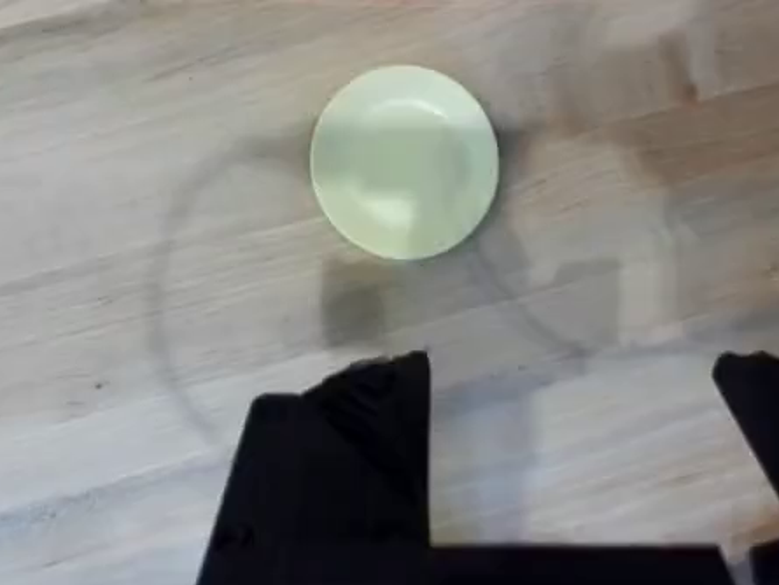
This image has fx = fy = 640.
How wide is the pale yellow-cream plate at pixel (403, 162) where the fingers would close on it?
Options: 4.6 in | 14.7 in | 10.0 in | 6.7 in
4.6 in
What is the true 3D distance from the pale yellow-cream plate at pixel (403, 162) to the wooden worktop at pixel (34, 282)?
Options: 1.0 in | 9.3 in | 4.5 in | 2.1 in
9.3 in
